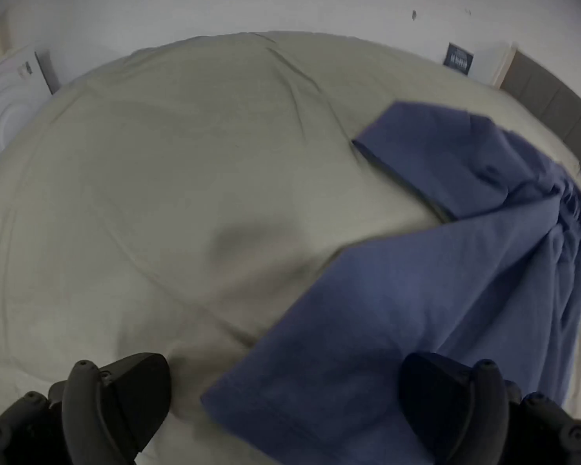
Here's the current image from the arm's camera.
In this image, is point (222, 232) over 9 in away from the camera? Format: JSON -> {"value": false}
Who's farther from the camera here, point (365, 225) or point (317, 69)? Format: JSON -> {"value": "point (317, 69)"}
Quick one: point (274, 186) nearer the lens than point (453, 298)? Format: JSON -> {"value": false}
